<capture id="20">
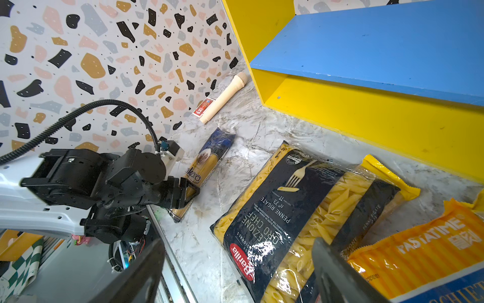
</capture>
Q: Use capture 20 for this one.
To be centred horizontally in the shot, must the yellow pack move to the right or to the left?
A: left
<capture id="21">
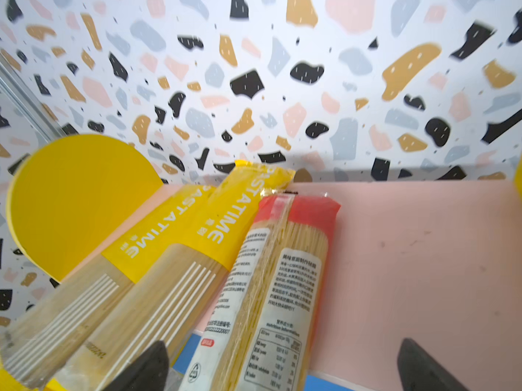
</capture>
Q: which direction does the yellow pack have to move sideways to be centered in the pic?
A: right
